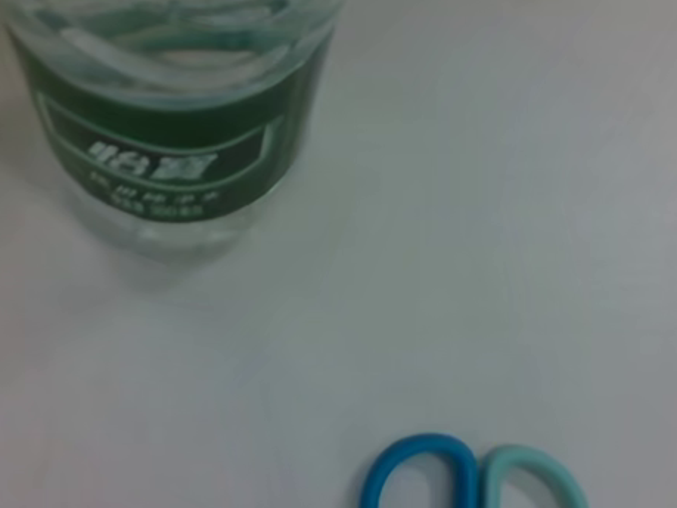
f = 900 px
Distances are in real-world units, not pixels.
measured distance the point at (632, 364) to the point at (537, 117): 70 mm
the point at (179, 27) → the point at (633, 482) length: 156 mm
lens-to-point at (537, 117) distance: 246 mm
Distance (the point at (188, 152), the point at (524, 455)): 111 mm
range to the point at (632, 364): 228 mm
